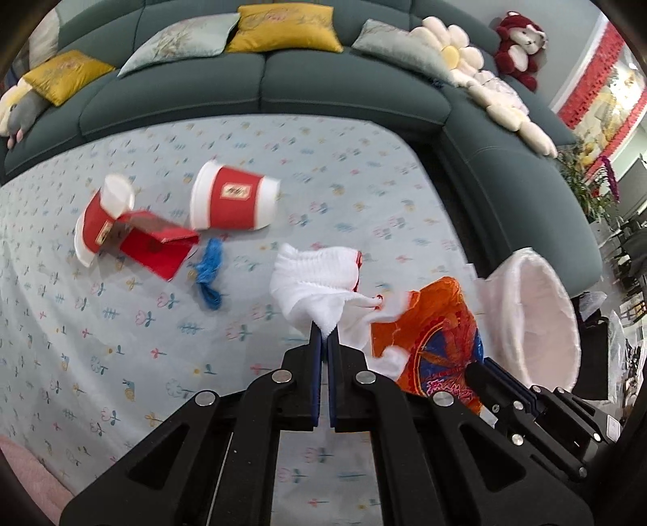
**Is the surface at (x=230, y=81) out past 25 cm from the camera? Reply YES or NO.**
YES

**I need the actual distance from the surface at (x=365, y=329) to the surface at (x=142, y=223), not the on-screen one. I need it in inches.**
approx. 8.7 in

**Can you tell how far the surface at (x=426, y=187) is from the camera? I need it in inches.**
approx. 13.4 in

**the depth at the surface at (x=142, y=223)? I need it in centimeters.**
approx. 19.2 cm

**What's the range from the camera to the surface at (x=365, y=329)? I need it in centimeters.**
approx. 14.8 cm

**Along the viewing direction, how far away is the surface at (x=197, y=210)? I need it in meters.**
approx. 0.217 m

